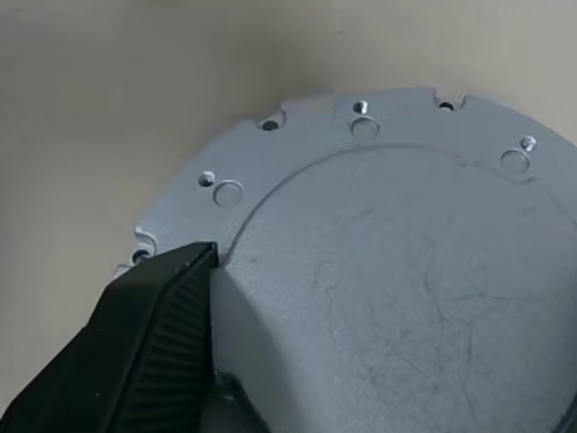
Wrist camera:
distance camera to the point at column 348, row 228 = 4 in
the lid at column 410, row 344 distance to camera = 3 in
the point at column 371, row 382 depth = 3 in
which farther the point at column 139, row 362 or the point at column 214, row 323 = the point at column 214, row 323
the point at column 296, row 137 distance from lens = 4 in
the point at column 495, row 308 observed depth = 4 in
